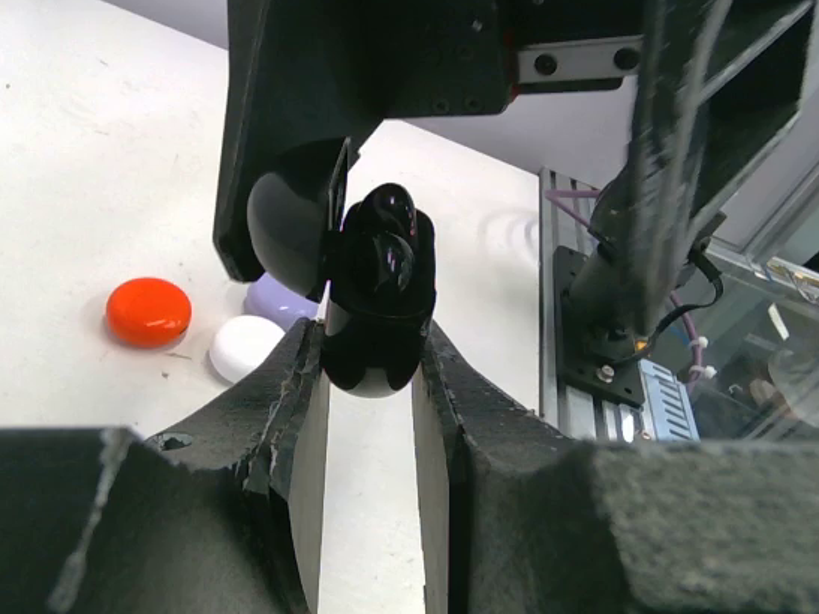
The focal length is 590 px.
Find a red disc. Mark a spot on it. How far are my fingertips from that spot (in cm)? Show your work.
Where the fingertips would meet: at (372, 331), depth ≈ 14.9 cm
Red disc: at (147, 310), depth ≈ 34.7 cm
Ahead = object depth − fingertip depth = 34.7 − 14.9 = 19.8 cm
Right of the fingertips ≈ -13.3 cm
Down from the fingertips ≈ 1.2 cm
Distance = √(ahead² + right² + down²) = √(19.8² + (-13.3)² + 1.2²) = 23.9 cm
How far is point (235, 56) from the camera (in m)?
0.128
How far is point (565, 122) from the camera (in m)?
0.753
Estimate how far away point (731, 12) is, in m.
0.113
